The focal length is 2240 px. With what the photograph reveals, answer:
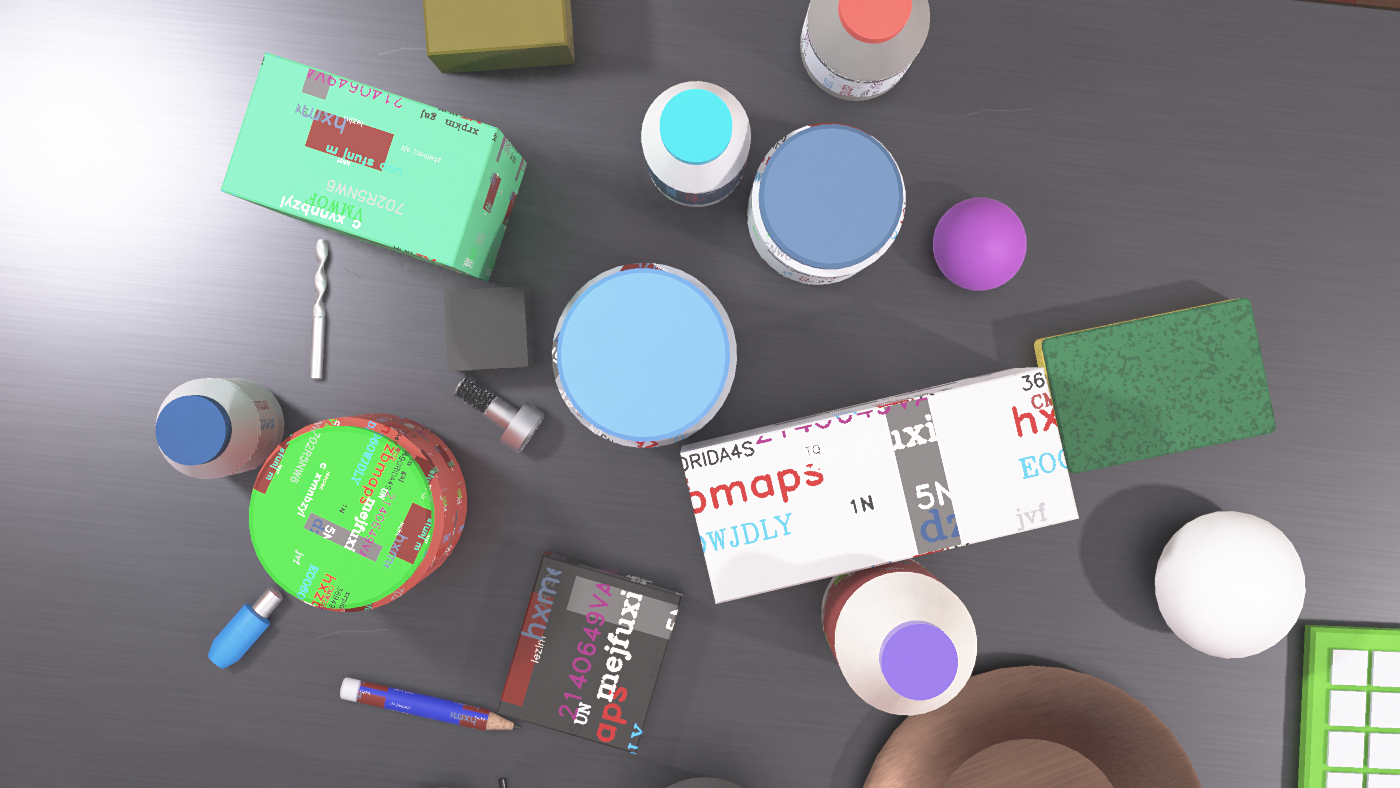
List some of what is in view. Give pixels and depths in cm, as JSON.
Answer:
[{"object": "sponge", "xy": [1157, 385], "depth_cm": 102.4}, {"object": "jar", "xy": [644, 355], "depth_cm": 95.3}]

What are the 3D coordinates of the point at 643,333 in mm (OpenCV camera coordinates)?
(-24, -26, 953)

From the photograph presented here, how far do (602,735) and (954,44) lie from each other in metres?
0.361

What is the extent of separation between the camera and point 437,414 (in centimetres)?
105.4

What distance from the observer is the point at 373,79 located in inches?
41.42

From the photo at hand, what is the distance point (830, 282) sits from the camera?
102.7 centimetres

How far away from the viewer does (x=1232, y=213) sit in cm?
105.3

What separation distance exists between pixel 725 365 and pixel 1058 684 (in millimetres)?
230

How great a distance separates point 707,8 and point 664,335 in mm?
185

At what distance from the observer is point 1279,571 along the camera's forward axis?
0.992m

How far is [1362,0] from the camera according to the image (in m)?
1.966

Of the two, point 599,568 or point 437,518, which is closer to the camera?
point 437,518

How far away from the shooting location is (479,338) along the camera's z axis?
1017 mm

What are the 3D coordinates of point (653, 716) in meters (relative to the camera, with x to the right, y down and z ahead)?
(-0.022, 0.152, 1.055)

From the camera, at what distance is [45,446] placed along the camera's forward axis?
1054 millimetres

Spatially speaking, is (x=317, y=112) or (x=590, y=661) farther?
(x=590, y=661)

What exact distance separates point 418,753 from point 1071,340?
360mm

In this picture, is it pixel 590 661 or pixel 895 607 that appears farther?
pixel 590 661
